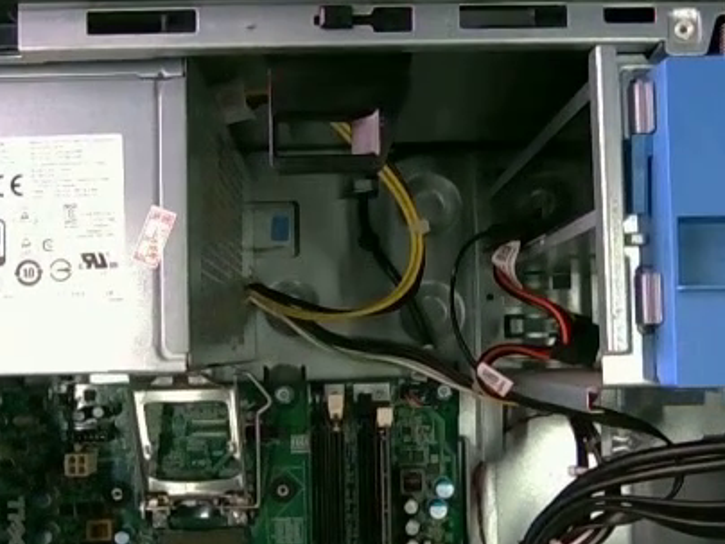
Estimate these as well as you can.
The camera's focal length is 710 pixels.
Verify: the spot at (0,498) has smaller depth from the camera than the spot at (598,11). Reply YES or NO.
NO
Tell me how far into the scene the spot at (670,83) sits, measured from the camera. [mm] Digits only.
180
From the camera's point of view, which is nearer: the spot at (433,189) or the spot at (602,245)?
spot at (602,245)
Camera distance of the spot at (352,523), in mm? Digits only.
311
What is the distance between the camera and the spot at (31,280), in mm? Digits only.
181
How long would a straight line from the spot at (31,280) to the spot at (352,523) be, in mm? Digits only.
190
